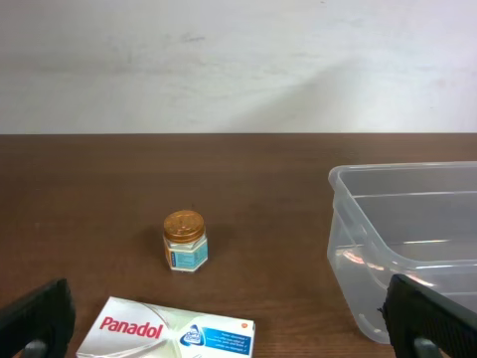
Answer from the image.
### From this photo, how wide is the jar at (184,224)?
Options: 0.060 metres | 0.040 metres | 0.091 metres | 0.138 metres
0.040 metres

